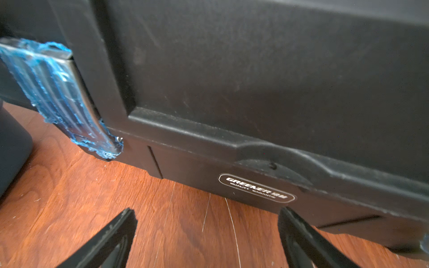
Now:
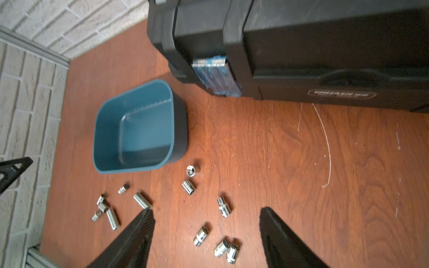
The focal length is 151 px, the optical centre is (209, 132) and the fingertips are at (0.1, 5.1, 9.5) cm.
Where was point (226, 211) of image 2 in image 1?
out of view
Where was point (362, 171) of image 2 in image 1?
out of view
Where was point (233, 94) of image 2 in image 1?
[103, 150]
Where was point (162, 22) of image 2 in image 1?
out of view
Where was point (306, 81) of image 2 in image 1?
[215, 147]
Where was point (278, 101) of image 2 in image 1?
[184, 184]
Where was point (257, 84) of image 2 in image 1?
[144, 138]
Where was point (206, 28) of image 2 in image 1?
out of view
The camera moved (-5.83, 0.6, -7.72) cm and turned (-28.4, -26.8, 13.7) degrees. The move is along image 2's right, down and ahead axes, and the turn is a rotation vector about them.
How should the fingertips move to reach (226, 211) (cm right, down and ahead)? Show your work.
Same point in image 1: out of view, so can't triangulate
Depth by eye ~ 25.7 cm
Right of the camera ~ 3.1 cm
Down from the camera ~ 12.5 cm
From the fingertips = (right, down, depth) - fingertips = (3.1, 12.5, 25.7) - (0.1, 5.1, 9.5) = (3.0, 7.4, 16.2) cm
Would closing now pinch that exact spot? no
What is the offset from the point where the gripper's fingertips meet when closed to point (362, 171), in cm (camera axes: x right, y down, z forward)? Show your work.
Same point in image 1: out of view, so can't triangulate
Depth by eye ~ 19.7 cm
Right of the camera ~ 20.2 cm
Down from the camera ~ 4.7 cm
From the fingertips = (right, down, depth) - fingertips = (20.2, 4.7, 19.7) - (0.1, 5.1, 9.5) = (20.1, -0.4, 10.2) cm
Would closing now pinch that exact spot? no
